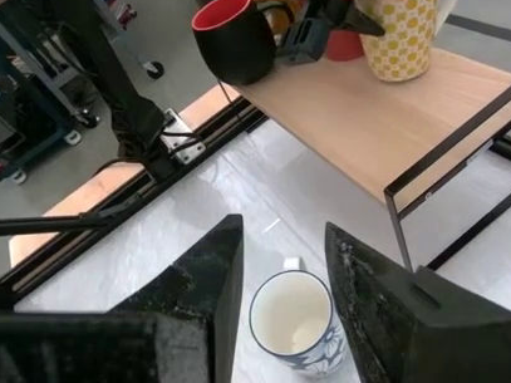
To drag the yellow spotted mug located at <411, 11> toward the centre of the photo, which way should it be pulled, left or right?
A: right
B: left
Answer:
B: left
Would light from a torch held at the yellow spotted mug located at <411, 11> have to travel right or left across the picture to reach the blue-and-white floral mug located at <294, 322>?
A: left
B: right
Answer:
A: left
